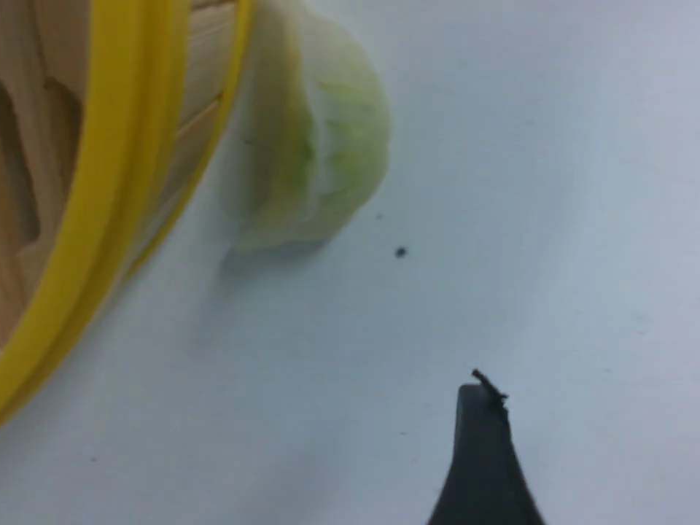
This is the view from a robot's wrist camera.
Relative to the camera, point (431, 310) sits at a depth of 0.168 meters.
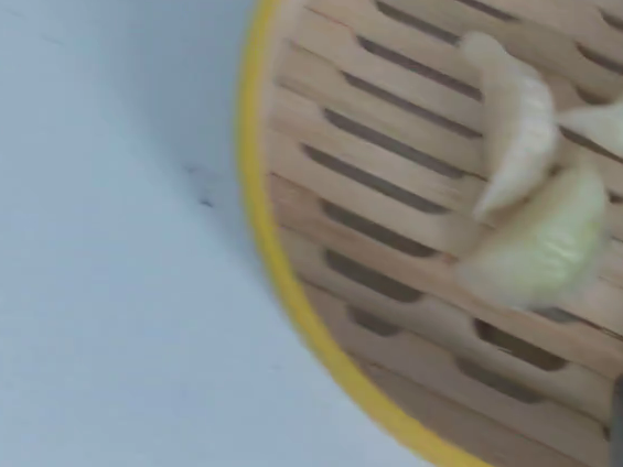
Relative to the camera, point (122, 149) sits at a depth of 0.366 meters.
